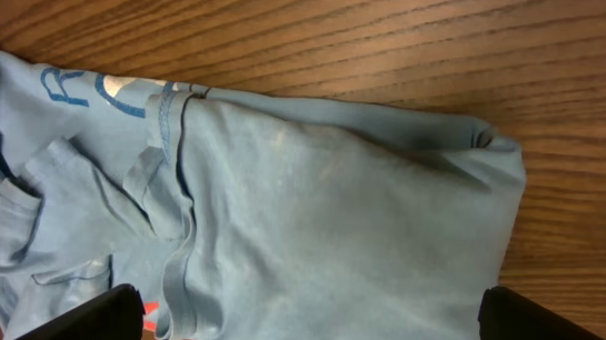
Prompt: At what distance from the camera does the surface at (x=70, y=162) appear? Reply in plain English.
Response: Looks like 9.7 inches.

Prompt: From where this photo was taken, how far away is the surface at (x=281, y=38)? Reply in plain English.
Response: It's 8.1 inches away.

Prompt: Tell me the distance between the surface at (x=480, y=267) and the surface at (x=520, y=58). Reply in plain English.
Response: 4.2 inches or so.

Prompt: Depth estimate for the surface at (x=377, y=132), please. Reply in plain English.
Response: Estimated at 7.9 inches.

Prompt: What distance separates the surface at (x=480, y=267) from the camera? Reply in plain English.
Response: It's roughly 7.3 inches from the lens.

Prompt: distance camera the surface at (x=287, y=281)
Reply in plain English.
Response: The depth is 8.7 inches.

